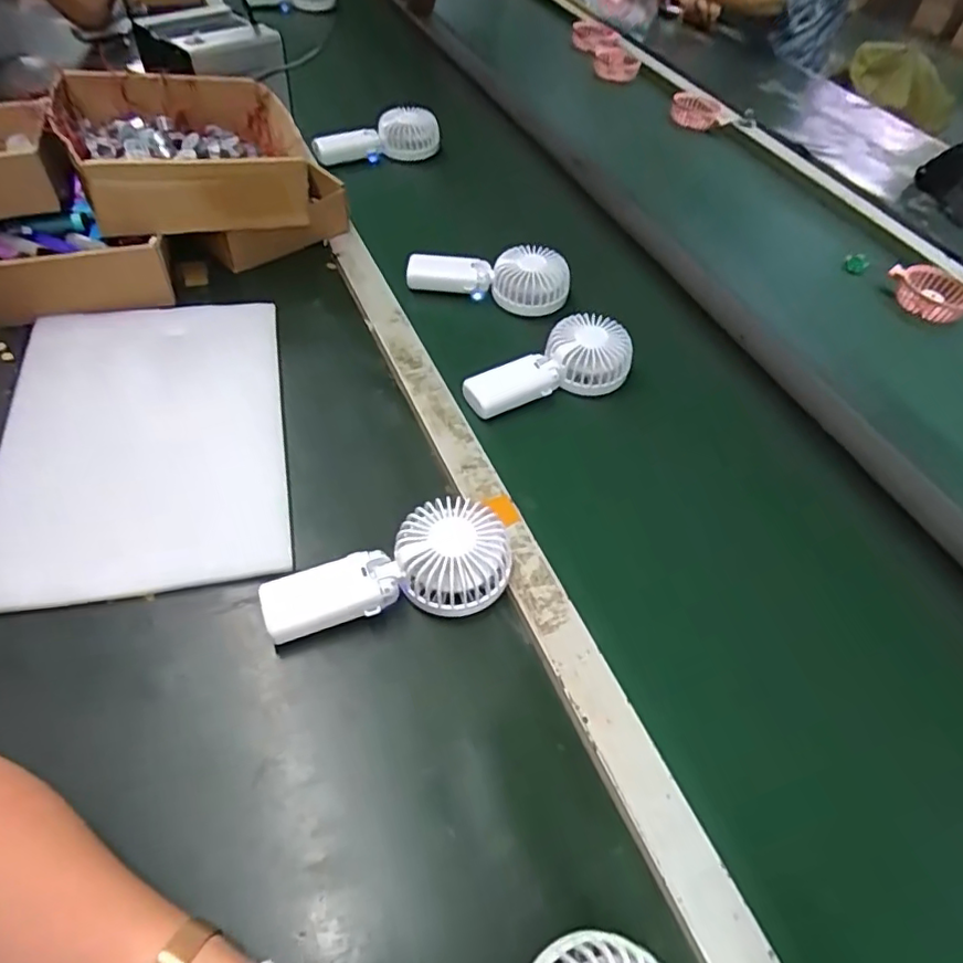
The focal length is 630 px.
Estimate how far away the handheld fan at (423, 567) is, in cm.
46.4
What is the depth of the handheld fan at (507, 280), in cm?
74.5
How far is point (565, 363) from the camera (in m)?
0.615
